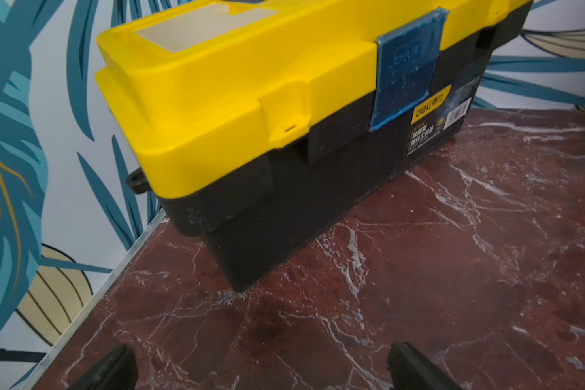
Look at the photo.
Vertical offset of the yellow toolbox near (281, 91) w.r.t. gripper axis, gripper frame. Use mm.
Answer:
74 millimeters up
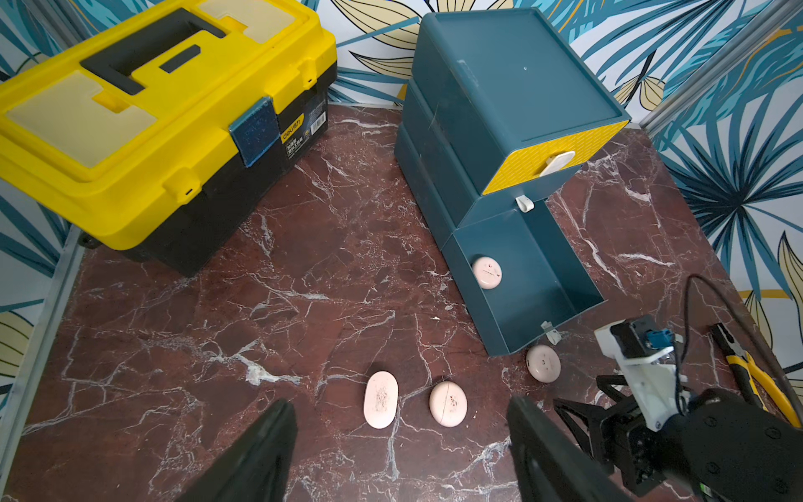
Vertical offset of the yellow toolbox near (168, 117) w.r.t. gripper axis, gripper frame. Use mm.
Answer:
73 millimeters up
